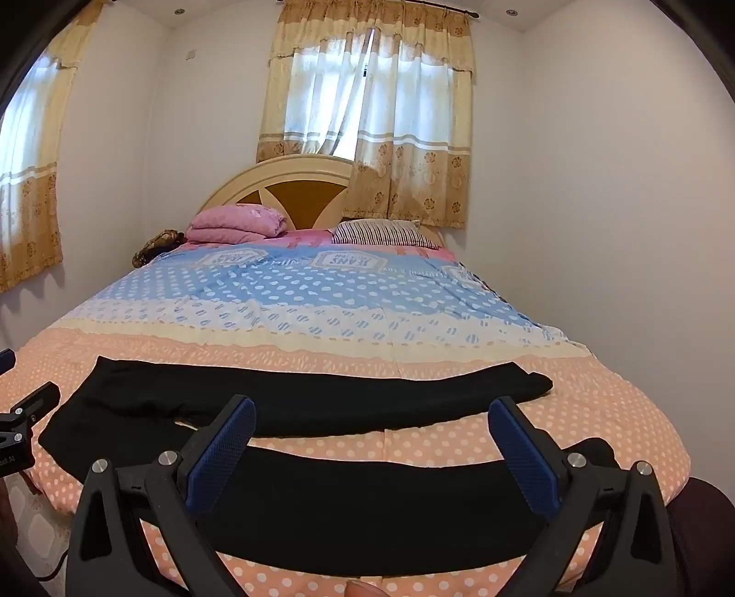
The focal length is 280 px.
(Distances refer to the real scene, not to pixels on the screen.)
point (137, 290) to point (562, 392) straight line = 49.1in
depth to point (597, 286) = 44.5in
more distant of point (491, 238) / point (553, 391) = point (491, 238)
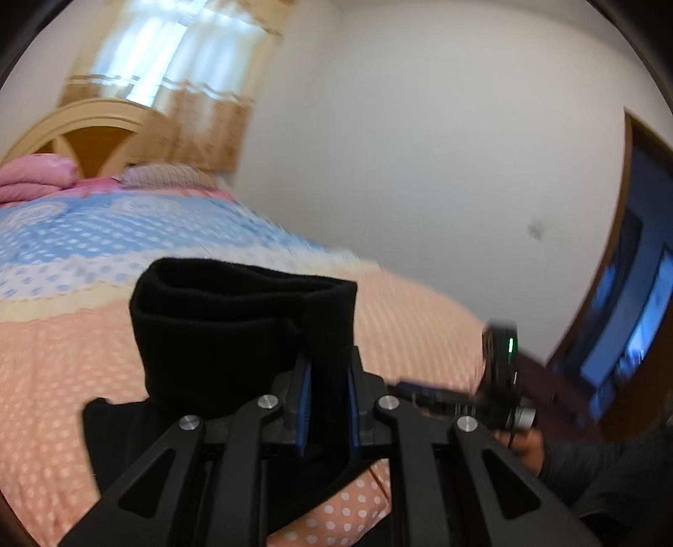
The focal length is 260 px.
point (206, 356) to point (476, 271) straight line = 54.8in
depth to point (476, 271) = 47.6in
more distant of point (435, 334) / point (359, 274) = point (359, 274)
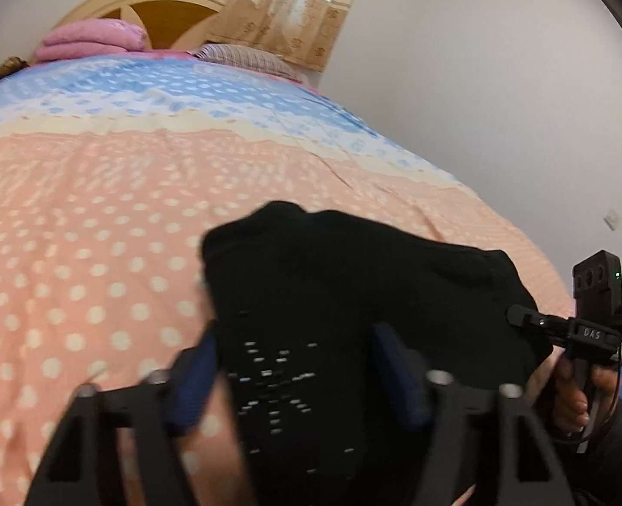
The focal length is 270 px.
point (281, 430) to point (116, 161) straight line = 10.1in
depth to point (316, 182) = 11.3in
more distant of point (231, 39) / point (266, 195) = point (231, 39)
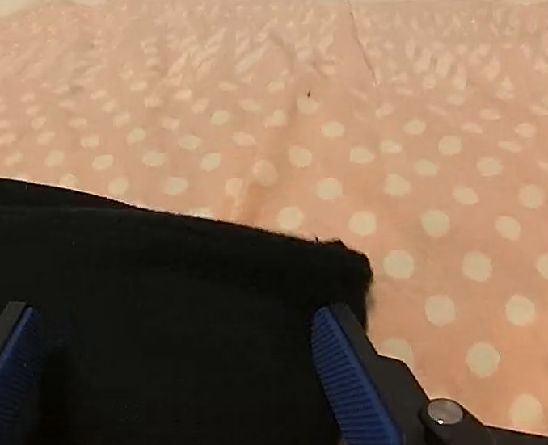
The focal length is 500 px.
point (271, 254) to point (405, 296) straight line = 1.6in
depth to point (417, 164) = 6.9in
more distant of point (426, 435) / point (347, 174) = point (347, 174)
